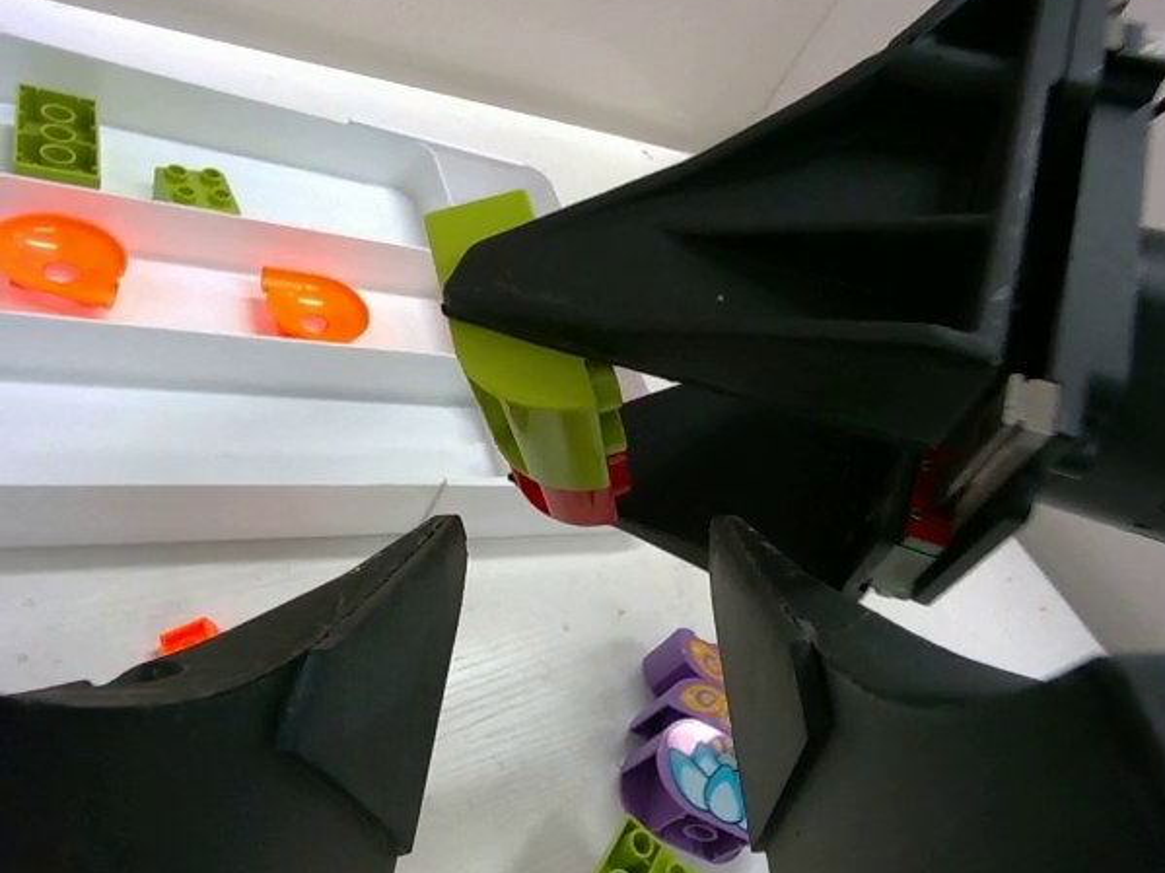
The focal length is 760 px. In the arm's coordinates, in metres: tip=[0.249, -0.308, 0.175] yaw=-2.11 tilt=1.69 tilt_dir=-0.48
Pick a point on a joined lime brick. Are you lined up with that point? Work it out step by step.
Joined lime brick: pixel (183, 185)
Spot straight below the gripper: (596, 531)
Gap right in the image: about -0.164 m
Gap up in the image: about 0.254 m
Image right, in the arm's axes = (cos(yaw), sin(yaw)) = (cos(-2.11), sin(-2.11)) = (-0.513, -0.858)
Image up, in the arm's axes = (-sin(yaw), cos(yaw)) = (0.858, -0.513)
Move = gap right * image right + gap up * image up = -0.164 * (-0.513, -0.858) + 0.254 * (0.858, -0.513) = (0.302, 0.010) m
Target = tip + move = (0.249, -0.308) + (0.302, 0.010) = (0.551, -0.298) m
Length of the move = sqrt(0.302^2 + 0.010^2) = 0.302 m
Lined up (within 0.02 m)? 0.302 >= 0.02, so no
